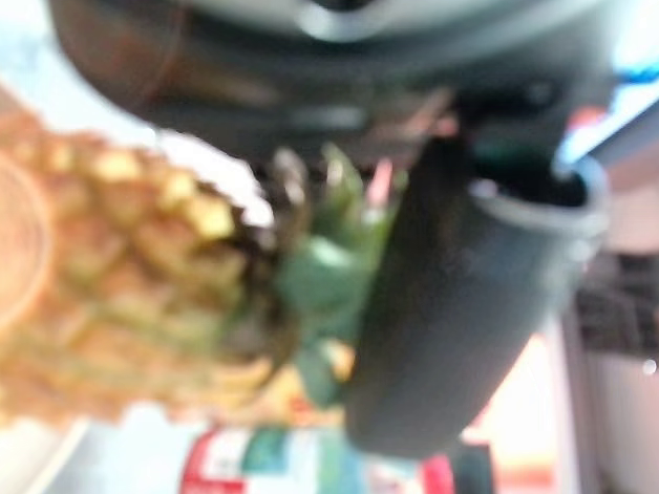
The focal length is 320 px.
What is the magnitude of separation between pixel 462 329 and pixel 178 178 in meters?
0.082

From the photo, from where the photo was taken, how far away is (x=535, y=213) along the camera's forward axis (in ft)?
0.141

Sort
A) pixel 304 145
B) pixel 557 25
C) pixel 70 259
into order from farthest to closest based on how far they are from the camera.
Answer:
pixel 70 259 > pixel 304 145 > pixel 557 25

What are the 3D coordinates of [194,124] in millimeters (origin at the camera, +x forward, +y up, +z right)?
(56, 21, -23)

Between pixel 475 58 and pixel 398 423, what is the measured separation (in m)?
0.071

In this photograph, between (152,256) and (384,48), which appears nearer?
(384,48)

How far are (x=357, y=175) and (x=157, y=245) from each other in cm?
5.5

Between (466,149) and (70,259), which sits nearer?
(466,149)

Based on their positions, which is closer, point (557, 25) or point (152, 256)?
point (557, 25)

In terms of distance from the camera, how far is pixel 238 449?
0.224 metres

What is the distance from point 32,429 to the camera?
0.143 metres

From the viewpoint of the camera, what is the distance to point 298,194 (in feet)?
0.289

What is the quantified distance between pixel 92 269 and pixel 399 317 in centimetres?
7.5

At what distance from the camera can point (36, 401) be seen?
0.090m

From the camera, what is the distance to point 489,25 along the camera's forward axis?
0.128ft

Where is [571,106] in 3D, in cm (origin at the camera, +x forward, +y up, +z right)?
(4.6, 2.1, 3.6)

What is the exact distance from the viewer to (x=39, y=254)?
0.269 ft

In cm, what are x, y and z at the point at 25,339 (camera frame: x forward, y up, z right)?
(8.1, -2.3, -7.6)

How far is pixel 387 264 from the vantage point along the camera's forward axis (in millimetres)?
63

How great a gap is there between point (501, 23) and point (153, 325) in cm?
9.3

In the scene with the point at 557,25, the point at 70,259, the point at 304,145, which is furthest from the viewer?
the point at 70,259

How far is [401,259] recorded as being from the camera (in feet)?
0.195
